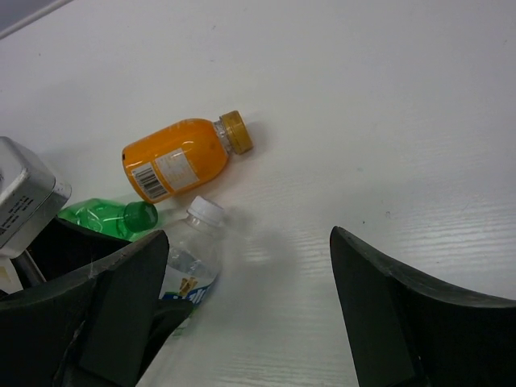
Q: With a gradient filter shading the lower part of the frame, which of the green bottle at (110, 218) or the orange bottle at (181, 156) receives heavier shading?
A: the green bottle
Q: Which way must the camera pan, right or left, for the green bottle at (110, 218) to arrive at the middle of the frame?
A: left
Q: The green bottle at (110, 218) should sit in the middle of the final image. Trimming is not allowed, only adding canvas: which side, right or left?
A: left
